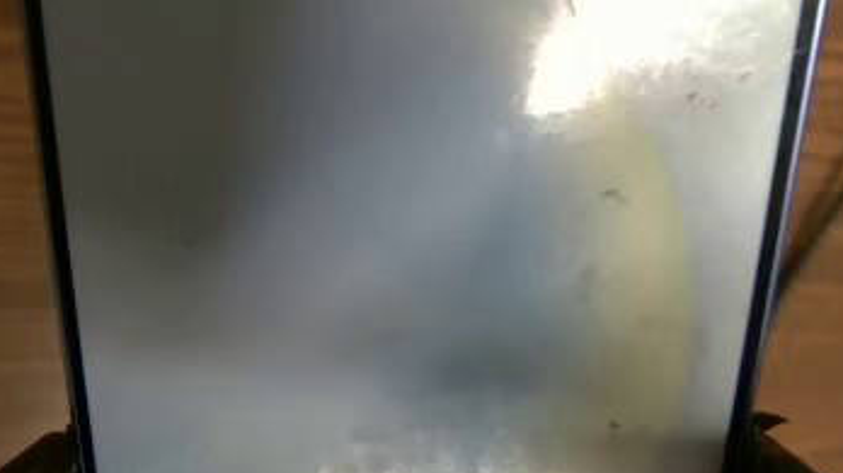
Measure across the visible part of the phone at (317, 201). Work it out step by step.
Actual size ≈ 7.6 cm
Endpoints: (47, 201), (786, 201)
Size in pixels = 786 - 47 = 739 px
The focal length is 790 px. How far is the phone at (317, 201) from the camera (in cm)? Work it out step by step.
Depth = focal length * actual size / size in pixels = 790 * 7.6 / 739 = 8.1 cm
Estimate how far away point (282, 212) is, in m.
0.082
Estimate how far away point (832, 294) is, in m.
0.294
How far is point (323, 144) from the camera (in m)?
0.080
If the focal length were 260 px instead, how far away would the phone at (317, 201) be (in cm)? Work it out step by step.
Depth = focal length * actual size / size in pixels = 260 * 7.6 / 739 = 2.7 cm
